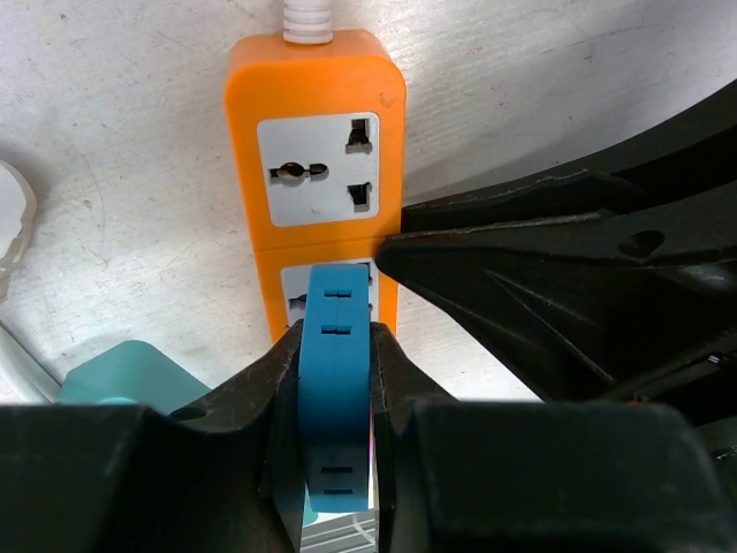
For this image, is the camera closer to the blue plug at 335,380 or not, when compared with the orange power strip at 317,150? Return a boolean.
true

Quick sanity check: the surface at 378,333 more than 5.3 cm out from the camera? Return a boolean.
true

